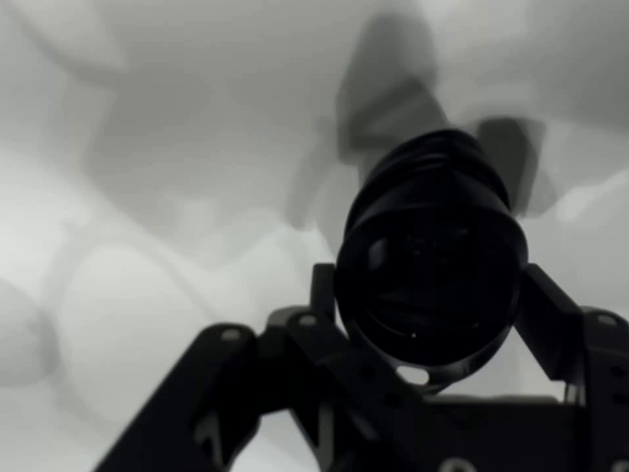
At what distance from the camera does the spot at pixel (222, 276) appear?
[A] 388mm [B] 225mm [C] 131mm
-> B
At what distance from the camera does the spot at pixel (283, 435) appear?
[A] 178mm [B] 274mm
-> B
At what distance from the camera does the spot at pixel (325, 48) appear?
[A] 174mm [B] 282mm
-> A
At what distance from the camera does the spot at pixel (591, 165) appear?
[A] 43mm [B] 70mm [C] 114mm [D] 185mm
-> D
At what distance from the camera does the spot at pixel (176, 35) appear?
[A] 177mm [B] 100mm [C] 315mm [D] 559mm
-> A
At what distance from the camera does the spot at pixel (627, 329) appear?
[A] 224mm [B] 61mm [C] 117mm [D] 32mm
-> C
